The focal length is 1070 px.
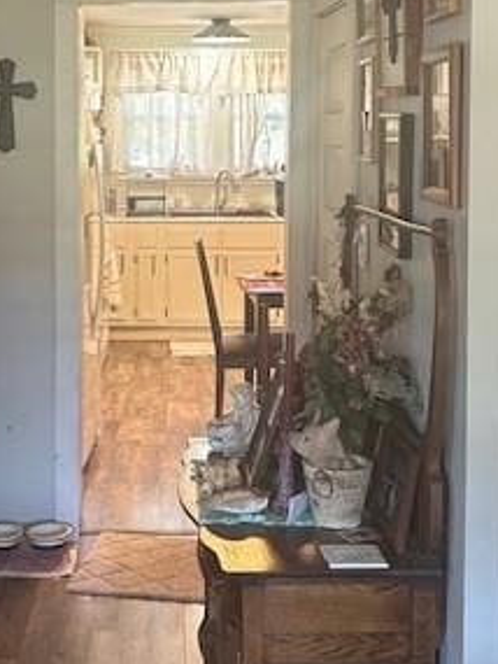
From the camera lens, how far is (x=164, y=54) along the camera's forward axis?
8.05 metres

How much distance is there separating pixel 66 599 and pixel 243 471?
1.33 m

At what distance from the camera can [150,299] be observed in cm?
785

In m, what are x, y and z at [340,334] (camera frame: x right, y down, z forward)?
(0.20, 0.00, 2.40)

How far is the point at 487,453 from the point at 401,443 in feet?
1.03

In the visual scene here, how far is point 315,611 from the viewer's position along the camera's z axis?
2.23 meters

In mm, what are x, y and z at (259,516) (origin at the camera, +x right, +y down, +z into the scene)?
(18, 392, 2407)

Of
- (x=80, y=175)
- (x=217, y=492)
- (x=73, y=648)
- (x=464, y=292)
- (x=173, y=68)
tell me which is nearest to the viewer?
(x=464, y=292)

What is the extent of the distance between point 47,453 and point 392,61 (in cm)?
216

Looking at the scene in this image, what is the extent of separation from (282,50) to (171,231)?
1692 millimetres

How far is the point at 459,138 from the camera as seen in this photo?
2010mm

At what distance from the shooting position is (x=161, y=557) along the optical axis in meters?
3.98

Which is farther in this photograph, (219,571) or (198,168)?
(198,168)

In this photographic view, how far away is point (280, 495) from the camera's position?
2.44 metres

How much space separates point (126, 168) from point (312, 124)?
4.52m

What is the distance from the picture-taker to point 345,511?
7.78ft

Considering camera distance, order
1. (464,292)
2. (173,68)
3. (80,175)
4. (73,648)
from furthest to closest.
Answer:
(173,68) > (80,175) > (73,648) > (464,292)

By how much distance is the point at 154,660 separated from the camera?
3.27 m

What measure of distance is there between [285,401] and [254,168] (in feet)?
19.9

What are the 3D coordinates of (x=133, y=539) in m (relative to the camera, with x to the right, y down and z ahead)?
(-0.44, 0.77, 4.14)

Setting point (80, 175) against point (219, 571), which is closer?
point (219, 571)

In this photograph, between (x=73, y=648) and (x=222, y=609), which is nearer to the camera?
(x=222, y=609)

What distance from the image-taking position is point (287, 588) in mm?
2213
